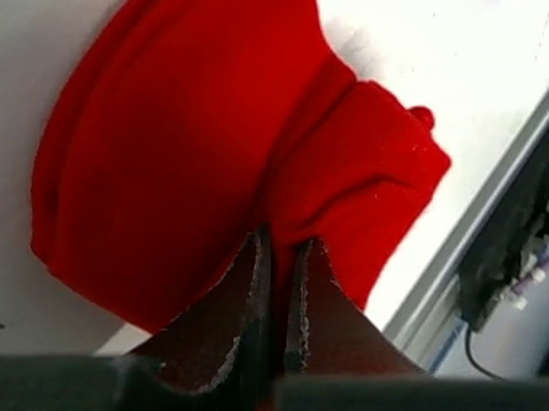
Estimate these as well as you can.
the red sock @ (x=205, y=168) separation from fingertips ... 3 cm.
